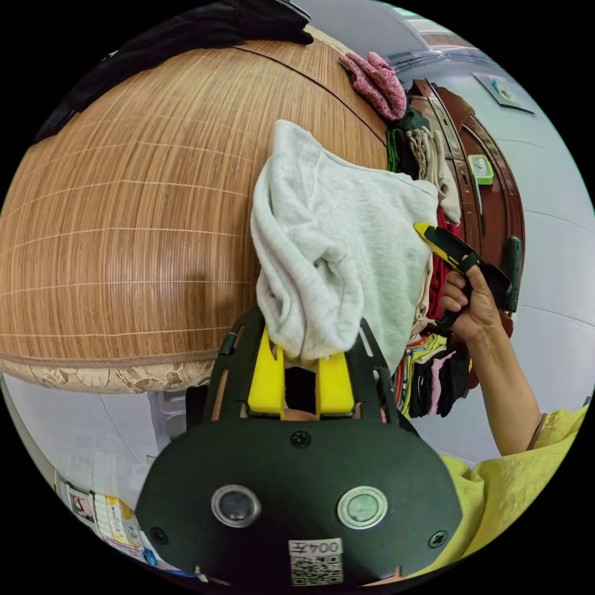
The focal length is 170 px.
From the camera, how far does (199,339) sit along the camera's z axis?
0.266 metres

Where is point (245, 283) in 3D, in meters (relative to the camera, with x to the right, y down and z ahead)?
(-0.095, -0.035, 0.305)

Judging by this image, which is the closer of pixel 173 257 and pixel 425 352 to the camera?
pixel 173 257

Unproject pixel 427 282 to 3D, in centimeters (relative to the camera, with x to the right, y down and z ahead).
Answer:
(49.9, -7.7, 56.6)

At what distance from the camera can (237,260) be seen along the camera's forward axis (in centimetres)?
29.0

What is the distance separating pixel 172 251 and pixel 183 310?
9.3 cm

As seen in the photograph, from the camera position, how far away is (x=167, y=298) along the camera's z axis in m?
0.226

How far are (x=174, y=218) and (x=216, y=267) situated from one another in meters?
0.108

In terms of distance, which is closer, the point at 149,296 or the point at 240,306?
the point at 149,296

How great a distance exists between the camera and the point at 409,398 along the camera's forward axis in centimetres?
84.2

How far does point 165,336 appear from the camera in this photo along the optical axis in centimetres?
23.0

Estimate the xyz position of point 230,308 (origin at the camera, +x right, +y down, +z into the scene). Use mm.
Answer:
(-119, 9, 295)

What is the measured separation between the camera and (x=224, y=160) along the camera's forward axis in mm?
245

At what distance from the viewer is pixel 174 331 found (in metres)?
0.238

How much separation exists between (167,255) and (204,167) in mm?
170

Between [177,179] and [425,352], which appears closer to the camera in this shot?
[177,179]

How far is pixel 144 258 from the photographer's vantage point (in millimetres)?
195

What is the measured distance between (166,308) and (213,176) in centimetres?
23.6

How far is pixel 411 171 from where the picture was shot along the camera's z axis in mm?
572

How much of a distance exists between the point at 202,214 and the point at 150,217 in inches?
3.42

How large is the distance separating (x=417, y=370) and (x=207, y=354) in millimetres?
1054
